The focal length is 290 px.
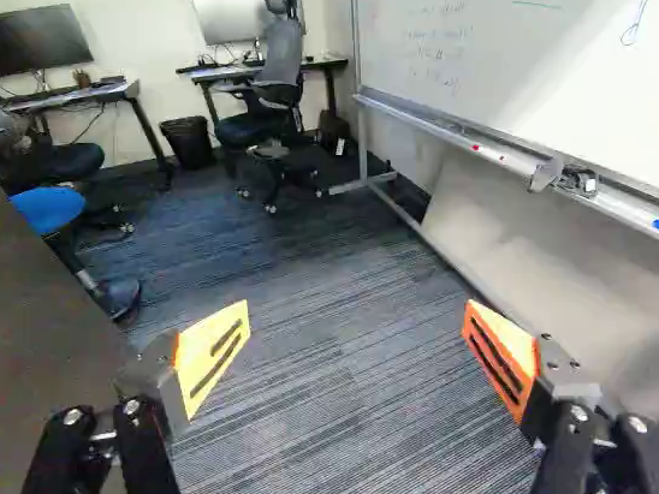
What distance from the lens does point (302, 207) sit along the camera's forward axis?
2040 mm

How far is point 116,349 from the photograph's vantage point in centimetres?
86.3

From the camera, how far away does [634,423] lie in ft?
0.305

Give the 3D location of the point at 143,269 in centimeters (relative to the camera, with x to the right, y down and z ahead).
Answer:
(-102.6, 12.5, 166.4)

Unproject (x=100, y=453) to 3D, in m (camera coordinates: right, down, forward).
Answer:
(-0.082, 0.075, 0.108)

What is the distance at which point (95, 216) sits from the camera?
2127 mm

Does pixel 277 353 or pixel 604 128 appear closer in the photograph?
pixel 604 128

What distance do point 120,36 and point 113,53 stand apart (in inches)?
5.54

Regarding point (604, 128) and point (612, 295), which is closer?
point (604, 128)

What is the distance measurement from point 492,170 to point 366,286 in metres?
0.750

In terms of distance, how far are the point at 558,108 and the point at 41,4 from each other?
3195 mm

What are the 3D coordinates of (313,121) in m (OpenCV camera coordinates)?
(-0.174, -1.348, 3.089)

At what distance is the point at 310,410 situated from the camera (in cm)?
99.4

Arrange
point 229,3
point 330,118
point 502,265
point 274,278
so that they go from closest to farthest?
1. point 502,265
2. point 274,278
3. point 229,3
4. point 330,118

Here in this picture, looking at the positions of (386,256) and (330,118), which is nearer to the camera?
(386,256)

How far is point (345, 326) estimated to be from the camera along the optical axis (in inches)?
48.70

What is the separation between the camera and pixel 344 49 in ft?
7.859

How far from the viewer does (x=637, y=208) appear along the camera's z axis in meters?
0.561

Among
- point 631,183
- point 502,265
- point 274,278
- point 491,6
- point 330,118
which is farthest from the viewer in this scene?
point 330,118

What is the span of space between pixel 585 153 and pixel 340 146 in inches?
84.83

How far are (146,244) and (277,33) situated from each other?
5.047 ft

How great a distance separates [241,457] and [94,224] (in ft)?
6.203

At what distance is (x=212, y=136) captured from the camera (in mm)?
2851
